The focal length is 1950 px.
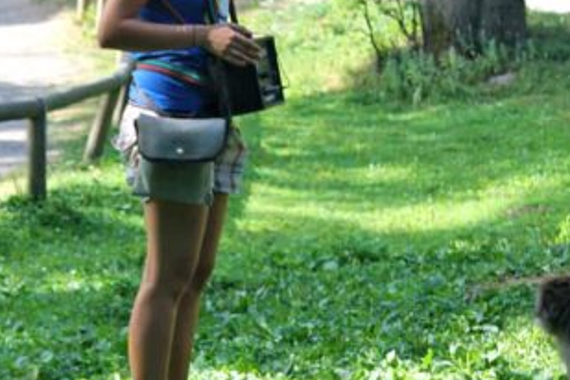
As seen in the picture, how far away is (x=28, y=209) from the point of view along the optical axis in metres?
16.1

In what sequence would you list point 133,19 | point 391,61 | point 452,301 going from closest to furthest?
1. point 133,19
2. point 452,301
3. point 391,61

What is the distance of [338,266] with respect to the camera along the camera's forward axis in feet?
43.6

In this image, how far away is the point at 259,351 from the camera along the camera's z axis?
419 inches

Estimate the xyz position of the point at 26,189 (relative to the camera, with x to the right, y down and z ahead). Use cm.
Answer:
(-223, -1, 1677)

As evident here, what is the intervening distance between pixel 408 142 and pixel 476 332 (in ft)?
30.0

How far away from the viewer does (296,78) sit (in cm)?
2391

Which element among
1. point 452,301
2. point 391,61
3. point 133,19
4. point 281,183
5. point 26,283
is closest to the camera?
point 133,19

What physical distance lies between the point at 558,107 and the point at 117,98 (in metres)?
4.59

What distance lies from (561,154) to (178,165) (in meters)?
10.8

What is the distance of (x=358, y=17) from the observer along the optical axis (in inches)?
1009

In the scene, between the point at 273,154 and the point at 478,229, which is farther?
the point at 273,154

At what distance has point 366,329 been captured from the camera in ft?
36.1

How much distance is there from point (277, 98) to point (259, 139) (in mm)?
12630

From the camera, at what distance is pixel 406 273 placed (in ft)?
41.9

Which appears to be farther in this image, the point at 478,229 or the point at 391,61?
the point at 391,61

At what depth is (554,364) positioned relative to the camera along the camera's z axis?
953 centimetres

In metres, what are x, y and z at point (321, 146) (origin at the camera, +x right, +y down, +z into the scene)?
(0.37, -0.44, 19.86)

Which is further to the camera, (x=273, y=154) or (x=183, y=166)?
(x=273, y=154)

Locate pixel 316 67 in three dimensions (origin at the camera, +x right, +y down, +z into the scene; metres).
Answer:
(0.38, -1.51, 24.01)

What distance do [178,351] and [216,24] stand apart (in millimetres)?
1420

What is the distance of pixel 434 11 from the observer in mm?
22706

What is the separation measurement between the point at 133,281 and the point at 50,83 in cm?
1201
